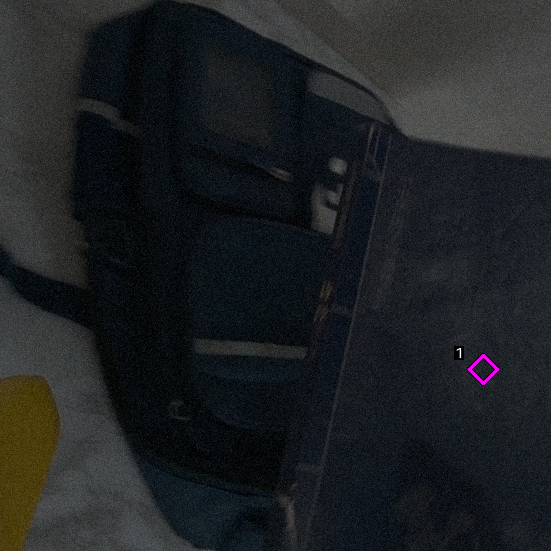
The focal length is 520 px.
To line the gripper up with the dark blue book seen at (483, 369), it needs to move 54 mm to the right.
